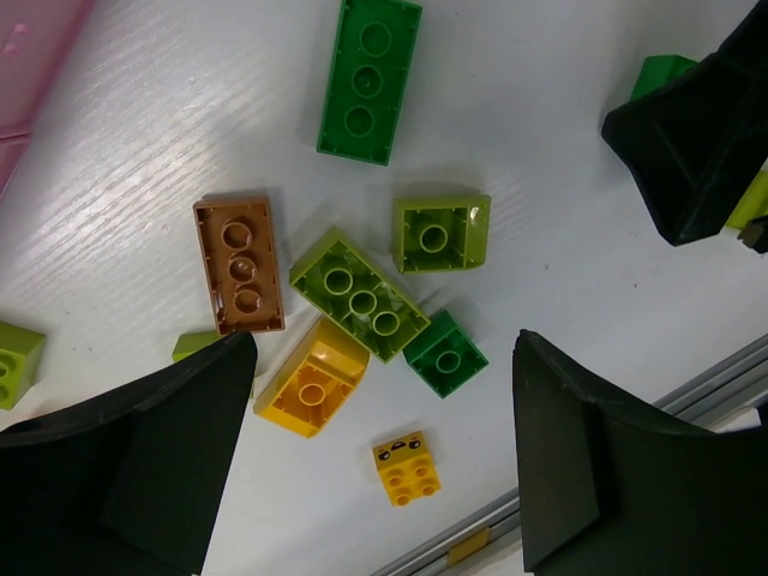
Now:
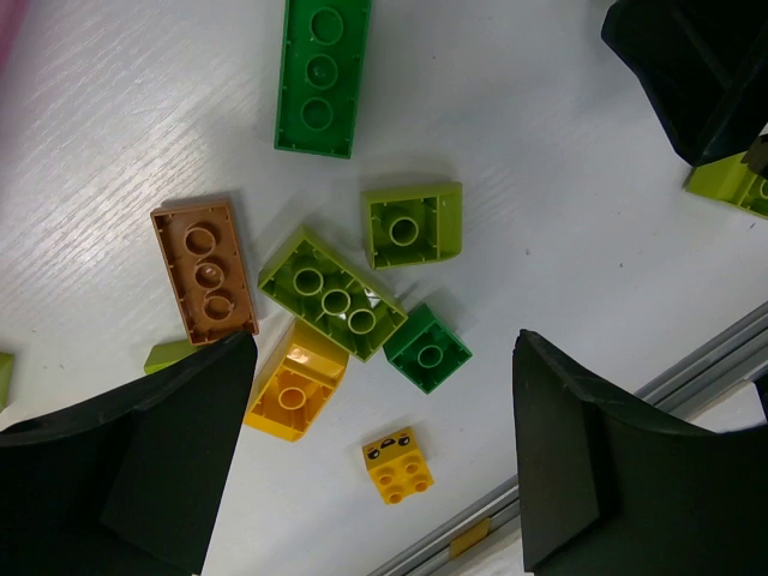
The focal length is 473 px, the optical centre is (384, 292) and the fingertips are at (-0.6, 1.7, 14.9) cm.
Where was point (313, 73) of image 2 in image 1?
[359, 82]
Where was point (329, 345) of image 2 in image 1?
[352, 344]
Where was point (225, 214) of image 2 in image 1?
[263, 210]
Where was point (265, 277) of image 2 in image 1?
[298, 275]
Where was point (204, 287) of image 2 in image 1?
[236, 280]
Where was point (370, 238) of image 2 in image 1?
[401, 243]
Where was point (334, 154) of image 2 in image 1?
[372, 160]
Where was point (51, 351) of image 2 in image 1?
[81, 333]
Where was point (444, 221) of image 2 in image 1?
[472, 231]
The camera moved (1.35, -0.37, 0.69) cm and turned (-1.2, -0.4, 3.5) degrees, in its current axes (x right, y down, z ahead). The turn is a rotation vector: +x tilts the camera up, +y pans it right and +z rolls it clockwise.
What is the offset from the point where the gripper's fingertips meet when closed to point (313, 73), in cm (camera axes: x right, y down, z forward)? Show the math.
Same point in image 1: (359, 82)
Lens distortion: small
Without the rotation = (359, 82) rotated by (1.2, 0.4, -3.5) degrees = (349, 72)
Parallax in x = 349 − 313 = 36 px
Pixels from centre = 349 − 384 = -35 px
Depth = (focal length × move right − pixels from centre × move ahead) / parallax = (473 × 1.35 − (-35) × 0.69) / 36 = (638.55 − (-24.15)) / 36 = 662.7 / 36 = 18.4 cm
Right of the camera = (x − centre x) × depth / focal length = (313 − 384) × 18.4 / 473 = -2.8 cm
Down from the camera = (y − centre y) × depth / focal length = (73 − 292) × 18.4 / 473 = -8.5 cm
Offset = (right, down, depth) − fingertips = (-2.8, -8.5, 18.4) − (-0.6, 1.7, 14.9) = (-2.2, -10.2, 3.5) cm
If I closed now, would that point be between the fingertips? no
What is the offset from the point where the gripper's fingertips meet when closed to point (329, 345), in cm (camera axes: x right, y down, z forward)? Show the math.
Same point in image 1: (352, 344)
Lens distortion: small
Without the rotation = (352, 344) rotated by (1.2, 0.4, -3.5) degrees = (358, 336)
Parallax in x = 358 − 329 = 29 px
Pixels from centre = 358 − 384 = -26 px
Depth = (focal length × move right − pixels from centre × move ahead) / parallax = (473 × 1.35 − (-26) × 0.69) / 29 = (638.55 − (-17.94)) / 29 = 656.49 / 29 = 22.6 cm
Right of the camera = (x − centre x) × depth / focal length = (329 − 384) × 22.6 / 473 = -2.6 cm
Down from the camera = (y − centre y) × depth / focal length = (345 − 292) × 22.6 / 473 = 2.5 cm
Offset = (right, down, depth) − fingertips = (-2.6, 2.5, 22.6) − (-0.6, 1.7, 14.9) = (-2.0, 0.8, 7.7) cm
If I closed now, would that point be between the fingertips? no
